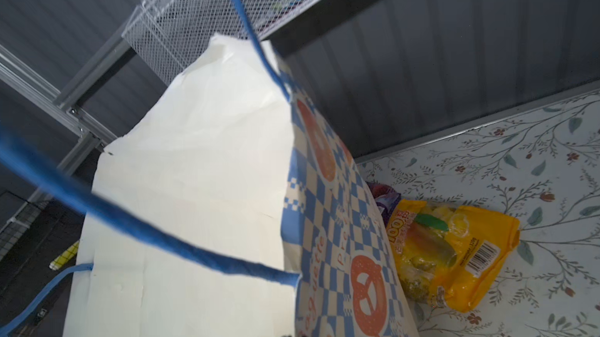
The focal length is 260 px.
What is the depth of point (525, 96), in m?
0.487
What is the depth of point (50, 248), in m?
0.591
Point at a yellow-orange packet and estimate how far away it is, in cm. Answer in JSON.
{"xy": [451, 244], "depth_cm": 37.3}
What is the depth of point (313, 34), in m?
0.460
